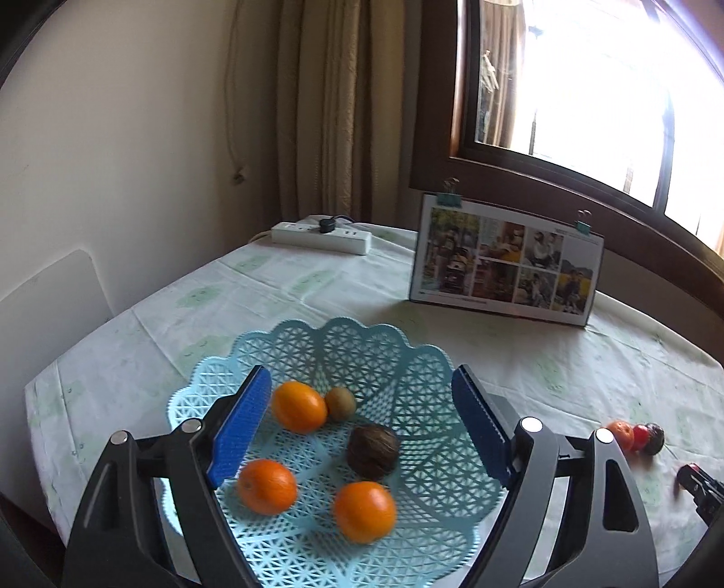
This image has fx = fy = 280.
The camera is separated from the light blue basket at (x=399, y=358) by 22.1 cm.
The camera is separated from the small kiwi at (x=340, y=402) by 20.0 cm.
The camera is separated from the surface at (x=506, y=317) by 34.4 cm.
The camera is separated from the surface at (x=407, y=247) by 50.3 cm.
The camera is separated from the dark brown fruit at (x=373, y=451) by 16.6 cm.
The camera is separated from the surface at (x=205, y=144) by 56.7 cm.
